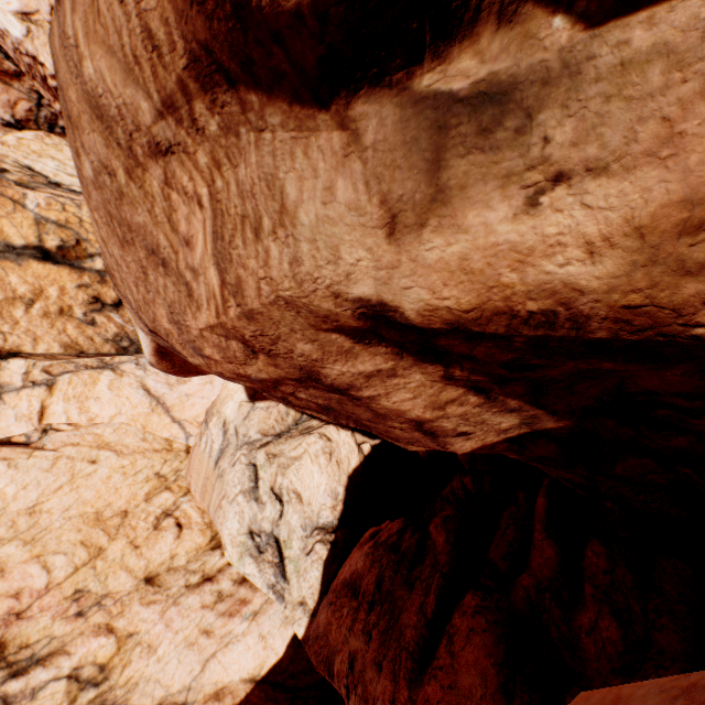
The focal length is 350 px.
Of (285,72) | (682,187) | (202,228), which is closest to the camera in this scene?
(682,187)

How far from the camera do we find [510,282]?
7.43ft

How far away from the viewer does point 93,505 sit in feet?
49.2

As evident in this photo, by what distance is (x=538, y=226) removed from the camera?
2041 mm

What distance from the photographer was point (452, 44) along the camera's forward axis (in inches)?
80.4

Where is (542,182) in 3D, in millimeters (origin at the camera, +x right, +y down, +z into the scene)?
(1069, -957, 1982)

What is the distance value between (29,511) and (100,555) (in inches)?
143

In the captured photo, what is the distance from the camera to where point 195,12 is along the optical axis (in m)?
2.40

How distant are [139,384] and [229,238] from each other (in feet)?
60.0

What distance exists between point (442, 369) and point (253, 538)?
38.8ft

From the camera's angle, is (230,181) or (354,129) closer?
(354,129)

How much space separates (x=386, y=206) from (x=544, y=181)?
942 mm

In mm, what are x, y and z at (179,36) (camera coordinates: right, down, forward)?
(-1284, -2336, 2609)

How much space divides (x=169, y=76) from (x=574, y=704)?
17.3 feet

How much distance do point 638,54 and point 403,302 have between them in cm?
180

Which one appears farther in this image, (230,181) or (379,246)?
(230,181)

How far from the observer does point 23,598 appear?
39.4ft

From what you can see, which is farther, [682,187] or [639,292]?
[639,292]

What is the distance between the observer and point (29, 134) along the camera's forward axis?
29297 mm

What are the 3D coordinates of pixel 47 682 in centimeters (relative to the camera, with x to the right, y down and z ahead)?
(-964, 1044, 1116)

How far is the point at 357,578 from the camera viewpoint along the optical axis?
31.8ft

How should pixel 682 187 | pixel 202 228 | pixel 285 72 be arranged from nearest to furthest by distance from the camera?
1. pixel 682 187
2. pixel 285 72
3. pixel 202 228

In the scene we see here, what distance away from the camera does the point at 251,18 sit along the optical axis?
2154mm
